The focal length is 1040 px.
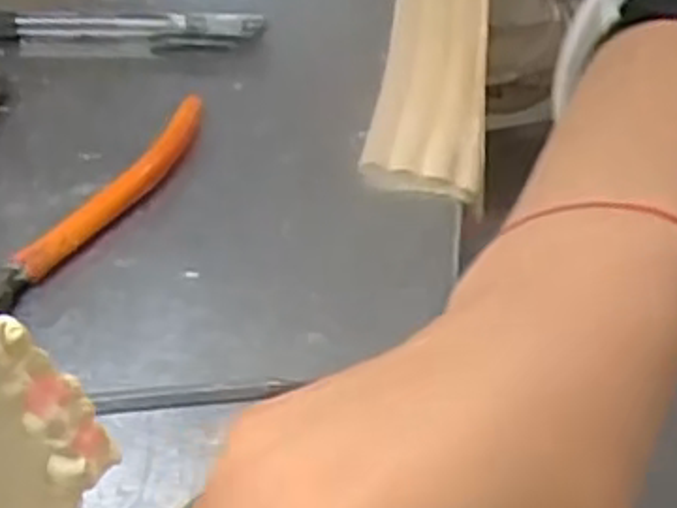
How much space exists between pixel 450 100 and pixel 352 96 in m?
0.038

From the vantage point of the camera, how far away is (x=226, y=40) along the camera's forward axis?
0.435m

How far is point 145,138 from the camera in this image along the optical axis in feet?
1.337

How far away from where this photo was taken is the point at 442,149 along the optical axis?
38.7 centimetres

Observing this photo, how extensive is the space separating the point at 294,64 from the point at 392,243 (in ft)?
0.334

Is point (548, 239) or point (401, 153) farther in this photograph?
point (401, 153)

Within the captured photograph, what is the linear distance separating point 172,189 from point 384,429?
0.209 metres

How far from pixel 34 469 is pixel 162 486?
13.6cm

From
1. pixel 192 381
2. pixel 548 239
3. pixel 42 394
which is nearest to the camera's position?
pixel 42 394

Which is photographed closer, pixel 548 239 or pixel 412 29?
pixel 548 239

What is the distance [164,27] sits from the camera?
1.433 feet

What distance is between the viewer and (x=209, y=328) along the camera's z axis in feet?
1.101

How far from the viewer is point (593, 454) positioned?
20.2 centimetres

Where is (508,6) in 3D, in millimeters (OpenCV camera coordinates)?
(189, -279, 1246)

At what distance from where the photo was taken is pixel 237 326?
33.7 cm

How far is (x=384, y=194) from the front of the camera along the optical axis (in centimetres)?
38.0

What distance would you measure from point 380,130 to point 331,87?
4.3 centimetres

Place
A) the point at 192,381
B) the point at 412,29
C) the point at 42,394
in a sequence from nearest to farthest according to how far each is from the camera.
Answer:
1. the point at 42,394
2. the point at 192,381
3. the point at 412,29

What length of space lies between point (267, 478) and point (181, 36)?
29.0 cm

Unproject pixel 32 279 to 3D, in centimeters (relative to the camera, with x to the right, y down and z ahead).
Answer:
(-10.3, 0.8, 34.2)

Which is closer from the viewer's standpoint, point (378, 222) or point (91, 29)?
point (378, 222)

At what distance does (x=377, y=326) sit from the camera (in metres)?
0.341

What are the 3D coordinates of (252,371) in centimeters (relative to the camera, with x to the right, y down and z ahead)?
(-2.7, 3.7, 32.3)
